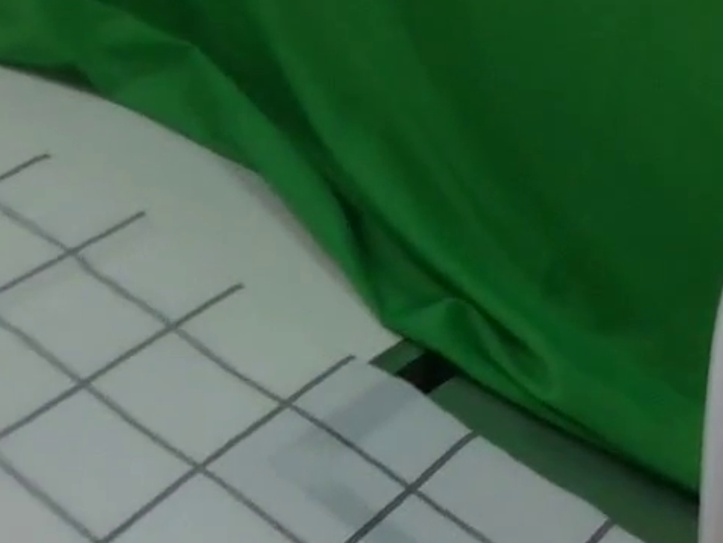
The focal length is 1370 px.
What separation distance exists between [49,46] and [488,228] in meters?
0.189

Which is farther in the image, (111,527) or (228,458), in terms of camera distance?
(228,458)

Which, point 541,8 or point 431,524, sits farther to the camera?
point 541,8

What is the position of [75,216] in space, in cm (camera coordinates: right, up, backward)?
(-9.9, 1.9, -47.1)

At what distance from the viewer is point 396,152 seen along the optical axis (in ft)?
1.572

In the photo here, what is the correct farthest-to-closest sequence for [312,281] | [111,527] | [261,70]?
[261,70] > [312,281] > [111,527]

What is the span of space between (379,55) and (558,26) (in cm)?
7.0

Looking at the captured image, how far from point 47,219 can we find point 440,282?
13.6 centimetres

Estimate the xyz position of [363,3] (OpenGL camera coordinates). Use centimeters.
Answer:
(0.0, 9.1, -47.3)

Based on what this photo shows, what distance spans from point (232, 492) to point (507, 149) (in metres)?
0.149

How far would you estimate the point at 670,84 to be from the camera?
0.413 metres

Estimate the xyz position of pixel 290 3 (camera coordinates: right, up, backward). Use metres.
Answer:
(-0.026, 0.095, -0.495)

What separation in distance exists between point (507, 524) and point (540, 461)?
0.101 feet

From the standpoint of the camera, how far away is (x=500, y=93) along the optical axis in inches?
17.69

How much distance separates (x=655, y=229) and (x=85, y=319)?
0.588ft

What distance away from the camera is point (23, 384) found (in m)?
0.402

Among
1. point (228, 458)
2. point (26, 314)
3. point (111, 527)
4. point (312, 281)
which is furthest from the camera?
point (312, 281)

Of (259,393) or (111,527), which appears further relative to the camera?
(259,393)

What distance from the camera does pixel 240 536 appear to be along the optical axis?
374 millimetres

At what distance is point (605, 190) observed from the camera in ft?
1.433

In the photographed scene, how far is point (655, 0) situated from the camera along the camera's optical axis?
40.8cm

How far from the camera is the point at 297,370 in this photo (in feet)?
1.416

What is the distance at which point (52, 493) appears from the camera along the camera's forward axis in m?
0.372
